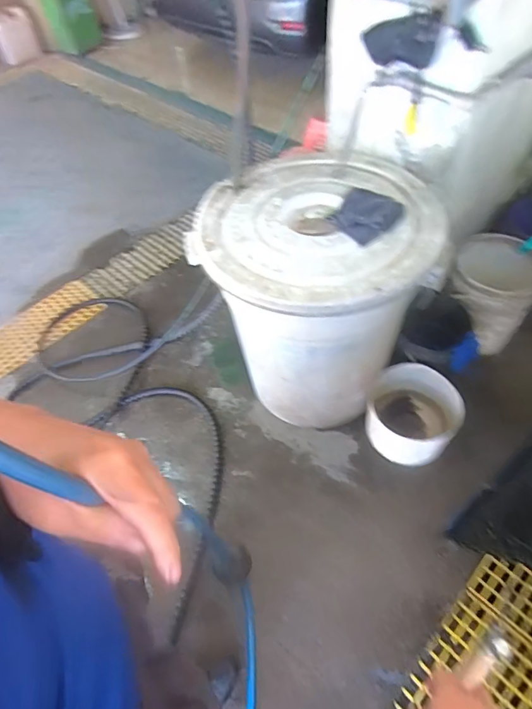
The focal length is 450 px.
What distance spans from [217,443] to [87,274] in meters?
1.293

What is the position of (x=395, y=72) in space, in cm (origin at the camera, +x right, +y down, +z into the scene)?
(32.1, -70.0, 110.9)

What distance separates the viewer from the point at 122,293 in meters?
2.284

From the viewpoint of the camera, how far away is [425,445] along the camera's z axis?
4.502 ft

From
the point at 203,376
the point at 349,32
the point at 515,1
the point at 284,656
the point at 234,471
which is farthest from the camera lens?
the point at 203,376

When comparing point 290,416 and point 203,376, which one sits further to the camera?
point 203,376

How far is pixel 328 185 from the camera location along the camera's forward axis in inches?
49.35

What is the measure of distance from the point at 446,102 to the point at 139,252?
181.6cm

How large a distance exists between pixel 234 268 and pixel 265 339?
0.207 m

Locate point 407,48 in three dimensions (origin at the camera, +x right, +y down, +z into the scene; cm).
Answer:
(34.2, -74.0, 107.9)

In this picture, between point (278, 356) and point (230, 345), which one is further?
point (230, 345)

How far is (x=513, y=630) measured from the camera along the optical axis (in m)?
1.184

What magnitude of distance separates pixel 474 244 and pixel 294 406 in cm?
88.7

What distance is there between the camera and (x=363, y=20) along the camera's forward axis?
106.2 centimetres

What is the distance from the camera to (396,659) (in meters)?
1.200

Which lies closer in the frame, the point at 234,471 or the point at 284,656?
the point at 284,656

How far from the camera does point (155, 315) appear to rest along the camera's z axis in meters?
2.070

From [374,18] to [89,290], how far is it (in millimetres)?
1751

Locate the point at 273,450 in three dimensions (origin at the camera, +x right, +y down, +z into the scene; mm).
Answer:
(28, 338, 1572)

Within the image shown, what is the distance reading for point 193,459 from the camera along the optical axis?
1.603m

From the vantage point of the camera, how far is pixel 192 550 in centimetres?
133.4

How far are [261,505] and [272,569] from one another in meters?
0.199

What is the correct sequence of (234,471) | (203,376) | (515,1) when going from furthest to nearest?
(203,376) → (234,471) → (515,1)
